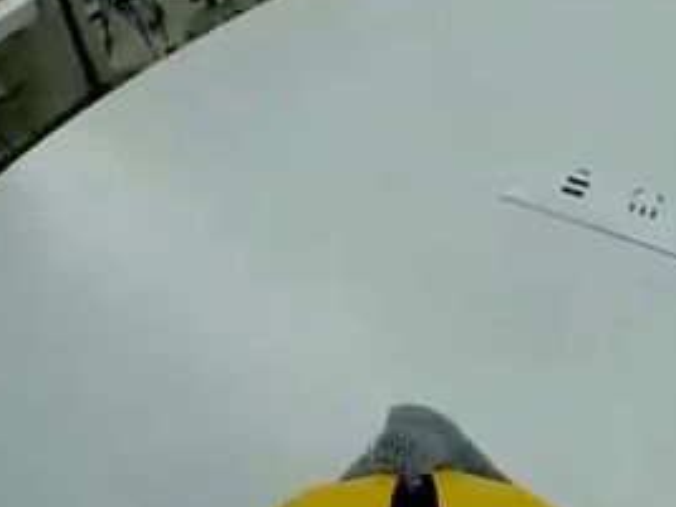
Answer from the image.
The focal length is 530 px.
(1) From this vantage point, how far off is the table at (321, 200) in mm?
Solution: 330
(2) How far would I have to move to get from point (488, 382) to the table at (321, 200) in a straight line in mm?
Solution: 160
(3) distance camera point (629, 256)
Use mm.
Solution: 246
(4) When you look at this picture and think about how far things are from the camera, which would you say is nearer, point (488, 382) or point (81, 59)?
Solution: point (488, 382)
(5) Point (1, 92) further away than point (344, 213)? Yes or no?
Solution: Yes.
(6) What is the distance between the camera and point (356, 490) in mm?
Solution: 105
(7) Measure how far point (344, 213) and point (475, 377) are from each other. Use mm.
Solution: 134
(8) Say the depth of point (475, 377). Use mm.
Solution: 222
